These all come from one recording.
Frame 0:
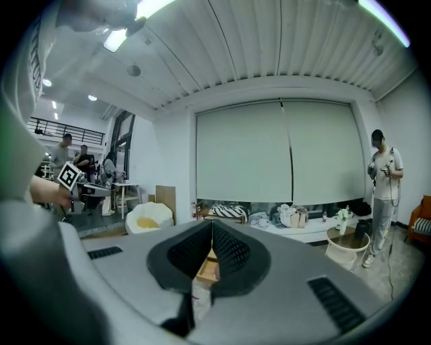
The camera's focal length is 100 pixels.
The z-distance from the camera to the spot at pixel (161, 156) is 2.1 m.
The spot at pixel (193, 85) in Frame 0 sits 1.6 m from the camera.
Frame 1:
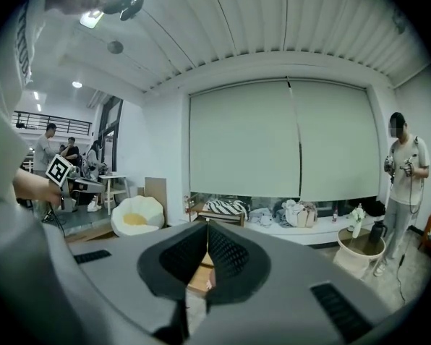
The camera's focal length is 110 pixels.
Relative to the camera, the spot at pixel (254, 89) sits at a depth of 1.4 m.
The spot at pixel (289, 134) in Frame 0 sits 1.4 m from the camera.
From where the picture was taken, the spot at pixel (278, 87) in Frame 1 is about 1.3 m away.
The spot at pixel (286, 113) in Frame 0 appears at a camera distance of 1.4 m.
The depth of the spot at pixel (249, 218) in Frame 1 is 1.5 m.
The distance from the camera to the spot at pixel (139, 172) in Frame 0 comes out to 2.5 m.
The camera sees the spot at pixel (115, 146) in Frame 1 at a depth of 2.9 m.
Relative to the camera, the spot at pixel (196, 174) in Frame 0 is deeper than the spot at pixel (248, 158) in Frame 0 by 0.4 m.
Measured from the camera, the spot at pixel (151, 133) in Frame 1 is 1.9 m away.
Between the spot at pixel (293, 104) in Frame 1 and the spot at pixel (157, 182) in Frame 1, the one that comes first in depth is the spot at pixel (293, 104) in Frame 1.
